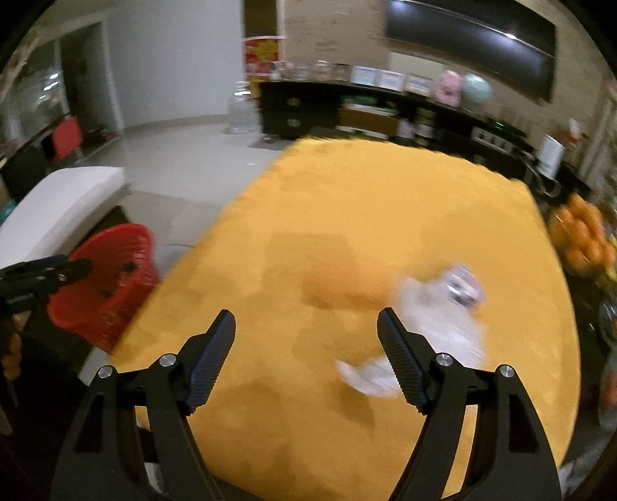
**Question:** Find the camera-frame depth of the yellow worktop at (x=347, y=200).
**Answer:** 0.349 m.

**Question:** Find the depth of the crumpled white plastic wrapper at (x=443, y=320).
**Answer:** 0.145 m.

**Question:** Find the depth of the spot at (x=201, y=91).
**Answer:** 1.763 m.

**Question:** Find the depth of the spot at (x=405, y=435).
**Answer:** 0.140 m.

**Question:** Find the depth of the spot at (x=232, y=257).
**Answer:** 0.270 m.

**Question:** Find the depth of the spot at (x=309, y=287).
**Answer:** 0.243 m.

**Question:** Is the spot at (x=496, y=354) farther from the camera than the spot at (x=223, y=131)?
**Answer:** nope

